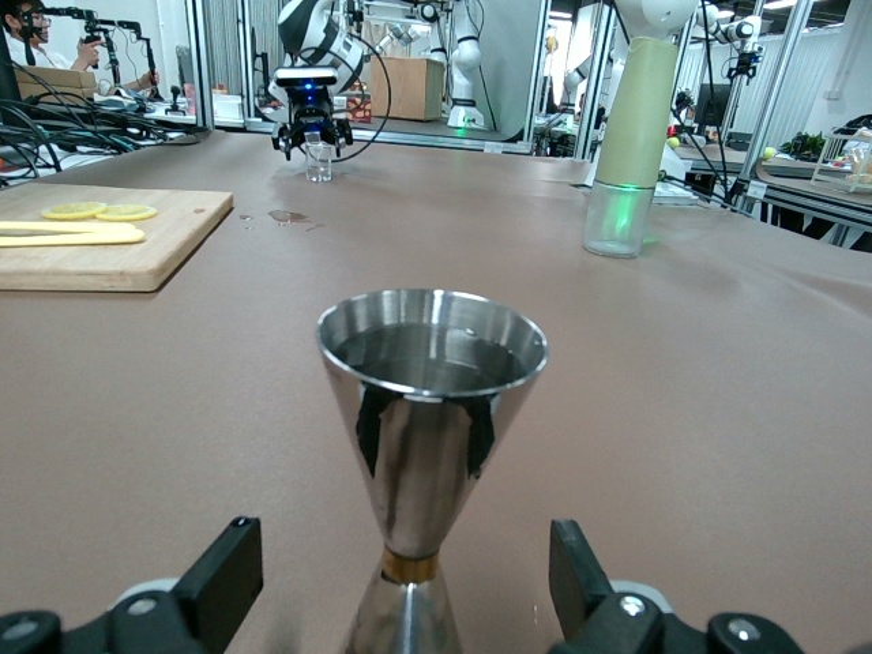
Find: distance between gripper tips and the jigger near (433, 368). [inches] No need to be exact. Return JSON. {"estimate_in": 3}
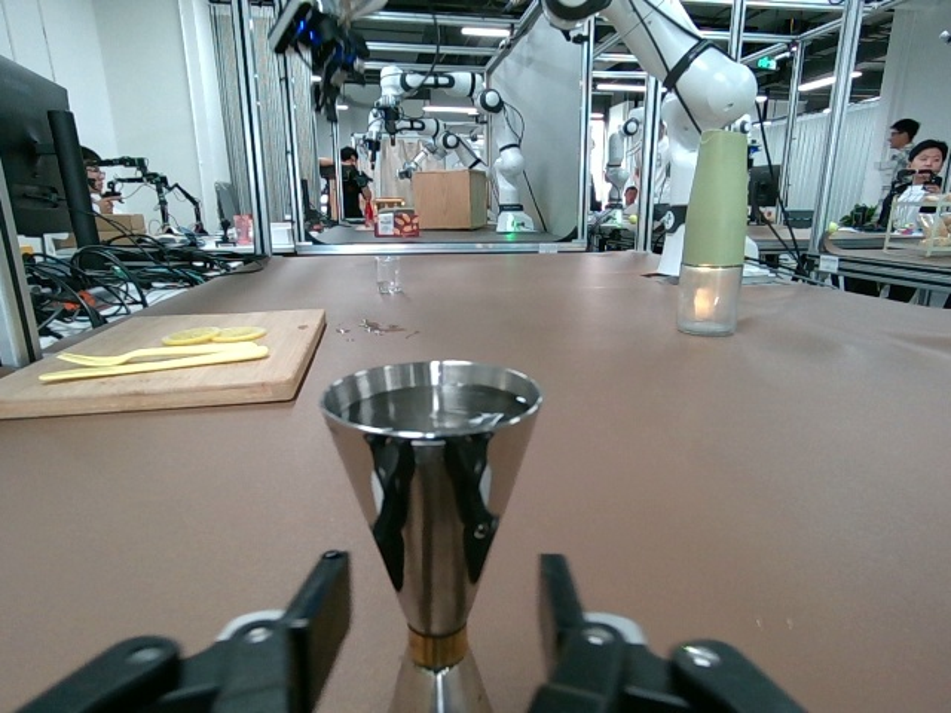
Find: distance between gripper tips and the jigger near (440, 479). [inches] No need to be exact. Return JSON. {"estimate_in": 3}
